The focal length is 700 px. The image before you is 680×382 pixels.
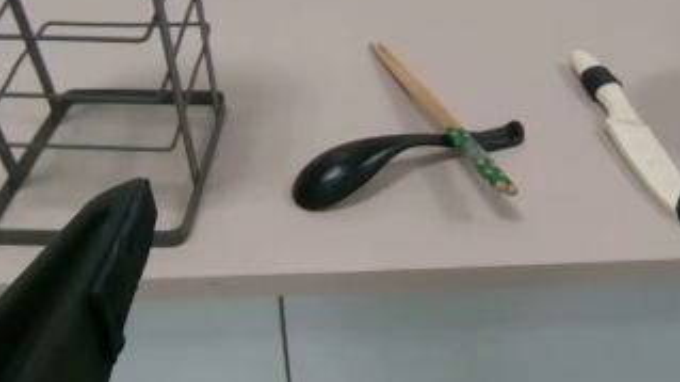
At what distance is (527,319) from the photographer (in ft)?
1.389

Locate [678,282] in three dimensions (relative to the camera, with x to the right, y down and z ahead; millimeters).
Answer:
(200, 54, 396)

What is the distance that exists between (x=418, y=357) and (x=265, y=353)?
9.9cm

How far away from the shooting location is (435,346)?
1.440 ft

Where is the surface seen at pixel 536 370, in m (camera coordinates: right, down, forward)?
(0.134, 0.122, 0.461)

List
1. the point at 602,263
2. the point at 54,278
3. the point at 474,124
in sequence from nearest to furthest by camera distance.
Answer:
the point at 54,278 → the point at 602,263 → the point at 474,124

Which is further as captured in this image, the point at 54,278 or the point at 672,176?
the point at 672,176

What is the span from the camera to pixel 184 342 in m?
0.429

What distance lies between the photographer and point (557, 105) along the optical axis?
0.513 m

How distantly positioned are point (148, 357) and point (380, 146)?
0.649ft

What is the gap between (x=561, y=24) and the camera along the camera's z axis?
62.5 cm

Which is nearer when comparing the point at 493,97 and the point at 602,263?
the point at 602,263

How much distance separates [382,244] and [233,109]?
7.03 inches

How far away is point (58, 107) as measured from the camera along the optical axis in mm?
503

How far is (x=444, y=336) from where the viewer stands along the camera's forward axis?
0.431 m

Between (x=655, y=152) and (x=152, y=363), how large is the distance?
1.167 feet

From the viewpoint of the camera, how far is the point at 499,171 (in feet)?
1.325

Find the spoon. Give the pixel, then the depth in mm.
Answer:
(340, 173), 417 mm
